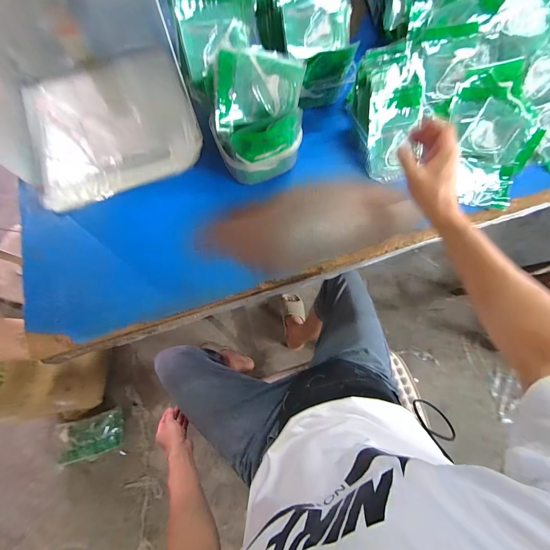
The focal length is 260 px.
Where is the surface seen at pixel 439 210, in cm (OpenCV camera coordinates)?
(24.0, -9.4, 37.9)

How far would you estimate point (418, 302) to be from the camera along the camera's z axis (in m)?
1.178

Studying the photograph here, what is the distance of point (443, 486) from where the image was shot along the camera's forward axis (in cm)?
23.5

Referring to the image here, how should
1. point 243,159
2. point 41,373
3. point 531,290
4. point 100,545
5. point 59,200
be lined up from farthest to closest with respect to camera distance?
point 100,545
point 41,373
point 59,200
point 243,159
point 531,290

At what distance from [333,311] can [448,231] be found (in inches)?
15.37

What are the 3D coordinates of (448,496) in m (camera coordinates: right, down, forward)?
(0.149, 0.190, 0.223)

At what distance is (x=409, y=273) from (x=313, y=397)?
0.939 meters

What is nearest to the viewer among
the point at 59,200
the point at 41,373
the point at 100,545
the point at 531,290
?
the point at 531,290

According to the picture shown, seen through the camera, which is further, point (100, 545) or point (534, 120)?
point (100, 545)

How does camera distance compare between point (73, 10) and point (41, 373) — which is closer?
point (73, 10)

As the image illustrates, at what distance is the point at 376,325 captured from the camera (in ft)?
2.230

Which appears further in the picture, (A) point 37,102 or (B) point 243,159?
(A) point 37,102

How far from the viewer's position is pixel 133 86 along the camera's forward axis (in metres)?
0.666

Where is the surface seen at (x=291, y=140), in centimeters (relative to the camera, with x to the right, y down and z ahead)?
(2.9, -23.7, 45.9)

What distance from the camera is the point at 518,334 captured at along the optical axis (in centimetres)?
33.1

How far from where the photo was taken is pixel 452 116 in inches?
20.94

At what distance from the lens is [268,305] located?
1197 millimetres

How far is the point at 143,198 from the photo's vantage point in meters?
0.528

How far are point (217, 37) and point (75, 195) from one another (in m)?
0.404

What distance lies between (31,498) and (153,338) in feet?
2.858

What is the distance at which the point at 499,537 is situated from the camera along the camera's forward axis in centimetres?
18.2

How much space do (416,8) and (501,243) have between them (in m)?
1.083

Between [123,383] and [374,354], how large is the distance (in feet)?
3.578
